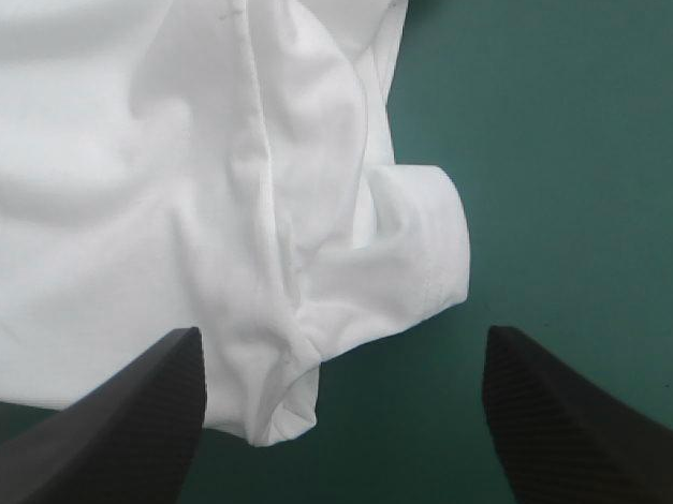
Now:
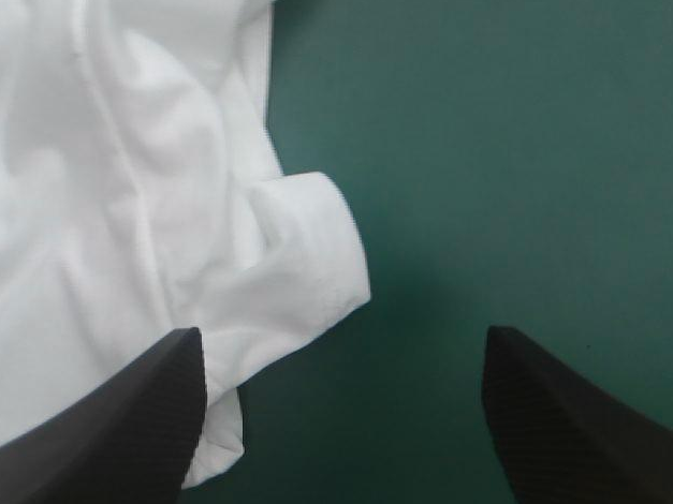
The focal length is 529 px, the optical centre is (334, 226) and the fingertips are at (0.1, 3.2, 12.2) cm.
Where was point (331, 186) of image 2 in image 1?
[449, 182]
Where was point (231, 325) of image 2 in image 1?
[335, 299]
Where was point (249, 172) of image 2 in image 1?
[370, 154]
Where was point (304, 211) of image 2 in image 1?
[424, 201]
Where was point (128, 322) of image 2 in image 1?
[236, 276]
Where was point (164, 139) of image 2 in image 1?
[308, 108]
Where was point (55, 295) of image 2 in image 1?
[162, 238]
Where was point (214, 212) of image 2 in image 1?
[344, 187]
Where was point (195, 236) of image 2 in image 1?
[320, 207]
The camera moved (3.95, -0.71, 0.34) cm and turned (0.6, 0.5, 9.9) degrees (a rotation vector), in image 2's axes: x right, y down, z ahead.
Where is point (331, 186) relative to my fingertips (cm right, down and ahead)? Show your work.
Match in image 1: (449, 182)
Lens distortion: small
Corrected for the turn = (449, 182) rotated by (-0.6, -0.5, -9.9) degrees = (435, 169)
Parallax in x = 435 - 331 = 104 px
Pixels from centre = 435 - 334 = 101 px
Depth = (focal length * move right - pixels from centre * move ahead) / parallax = (529 * 3.95 - 101 * 0.34) / 104 = (2089.55 - 34.34) / 104 = 2055.21 / 104 = 19.8 cm
Right of the camera = (x - centre x) * depth / focal length = (331 - 334) * 19.8 / 529 = -0.1 cm
Down from the camera = (y - centre y) * depth / focal length = (186 - 226) * 19.8 / 529 = -1.5 cm
Offset = (right, down, depth) - fingertips = (-0.1, -1.5, 19.8) - (0.1, 3.2, 12.2) = (-0.2, -4.7, 7.6) cm
Between the fingers? no
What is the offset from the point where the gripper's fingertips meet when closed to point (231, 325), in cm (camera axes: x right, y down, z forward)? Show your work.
Match in image 1: (335, 299)
Lens distortion: small
Corrected for the turn = (335, 299) rotated by (-0.6, -0.5, -9.9) degrees = (343, 304)
Parallax in x = 343 - 231 = 112 px
Pixels from centre = 343 - 334 = 9 px
Depth = (focal length * move right - pixels from centre * move ahead) / parallax = (529 * 3.95 - 9 * 0.34) / 112 = (2089.55 - 3.06) / 112 = 2086.49 / 112 = 18.6 cm
Right of the camera = (x - centre x) * depth / focal length = (231 - 334) * 18.6 / 529 = -3.6 cm
Down from the camera = (y - centre y) * depth / focal length = (325 - 226) * 18.6 / 529 = 3.5 cm
Offset = (right, down, depth) - fingertips = (-3.6, 3.5, 18.6) - (0.1, 3.2, 12.2) = (-3.7, 0.3, 6.4) cm
Between the fingers? no
